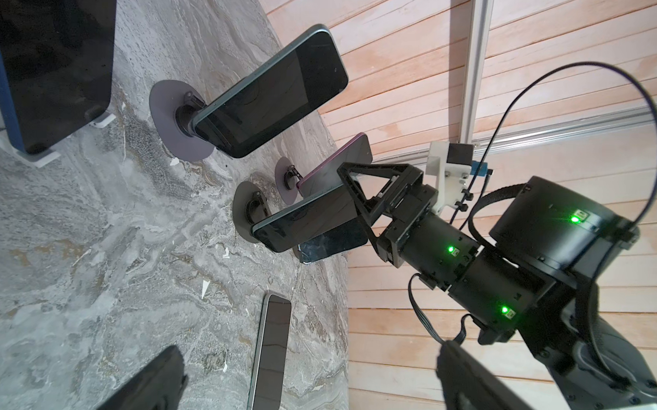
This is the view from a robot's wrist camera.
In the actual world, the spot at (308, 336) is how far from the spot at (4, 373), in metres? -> My estimate is 0.417 metres.
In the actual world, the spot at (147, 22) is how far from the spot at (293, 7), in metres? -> My estimate is 0.335 metres.
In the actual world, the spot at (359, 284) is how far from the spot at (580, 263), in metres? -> My estimate is 0.662 metres.
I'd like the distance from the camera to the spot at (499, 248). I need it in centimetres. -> The camera is 23.4 centimetres from the spot at (499, 248).
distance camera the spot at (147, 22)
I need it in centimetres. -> Roughly 25.4 centimetres.
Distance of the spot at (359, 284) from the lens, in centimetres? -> Close to 83.3 centimetres.
